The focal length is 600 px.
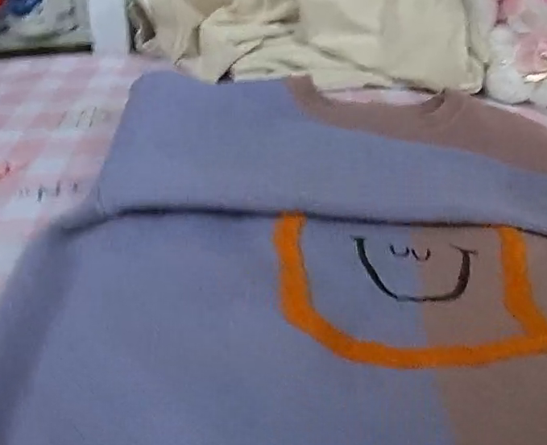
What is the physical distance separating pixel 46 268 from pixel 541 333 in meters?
0.248

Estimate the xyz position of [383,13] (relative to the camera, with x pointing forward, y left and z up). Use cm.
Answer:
(53.9, -10.4, 19.9)

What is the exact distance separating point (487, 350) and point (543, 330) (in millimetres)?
38

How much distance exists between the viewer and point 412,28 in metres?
0.526

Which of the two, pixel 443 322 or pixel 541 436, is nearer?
pixel 541 436

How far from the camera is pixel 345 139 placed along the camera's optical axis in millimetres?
418

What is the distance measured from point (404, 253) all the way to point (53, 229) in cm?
18.8

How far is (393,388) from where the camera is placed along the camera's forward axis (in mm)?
239

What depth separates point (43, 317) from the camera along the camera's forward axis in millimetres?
263

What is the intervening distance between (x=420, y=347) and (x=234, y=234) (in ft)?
0.381

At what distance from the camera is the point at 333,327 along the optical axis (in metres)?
0.266

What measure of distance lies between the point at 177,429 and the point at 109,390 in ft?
0.116

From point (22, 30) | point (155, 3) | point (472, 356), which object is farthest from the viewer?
point (22, 30)

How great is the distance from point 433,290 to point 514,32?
0.335 metres

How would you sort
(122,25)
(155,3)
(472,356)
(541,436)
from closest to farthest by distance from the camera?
(541,436) < (472,356) < (155,3) < (122,25)

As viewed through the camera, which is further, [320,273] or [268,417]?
[320,273]

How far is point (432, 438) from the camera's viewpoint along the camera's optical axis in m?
0.216

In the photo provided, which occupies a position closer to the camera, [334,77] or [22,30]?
[334,77]

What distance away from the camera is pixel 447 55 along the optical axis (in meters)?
0.519

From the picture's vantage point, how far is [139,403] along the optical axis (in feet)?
0.745

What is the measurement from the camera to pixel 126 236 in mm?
316

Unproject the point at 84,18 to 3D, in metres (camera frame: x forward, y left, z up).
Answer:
(0.651, 0.212, 0.245)

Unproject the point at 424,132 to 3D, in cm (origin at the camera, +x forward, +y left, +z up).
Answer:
(43.8, -11.2, 6.9)
